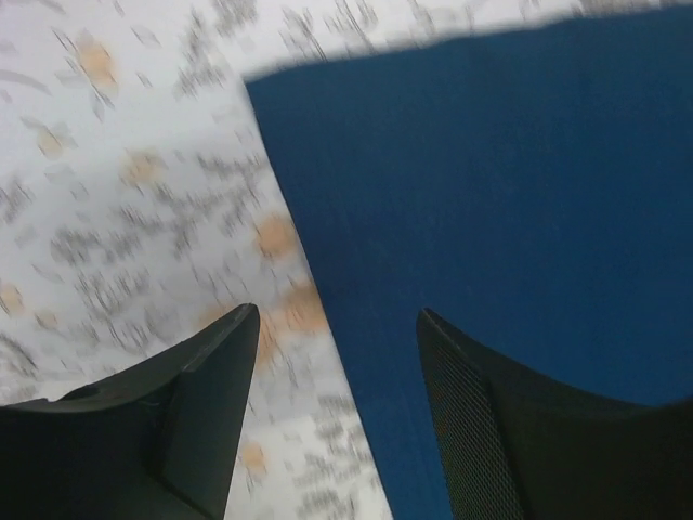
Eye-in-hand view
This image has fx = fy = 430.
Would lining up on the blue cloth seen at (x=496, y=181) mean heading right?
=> yep
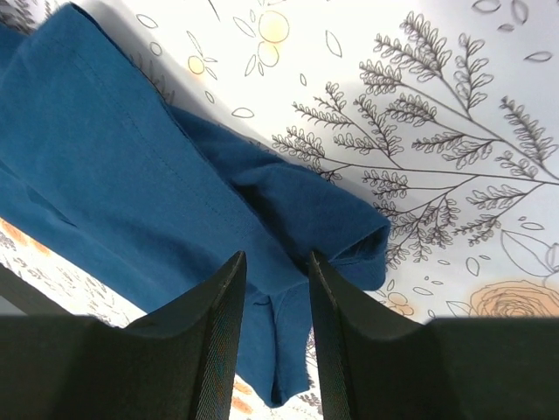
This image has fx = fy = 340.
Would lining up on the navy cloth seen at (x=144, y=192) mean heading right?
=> nope
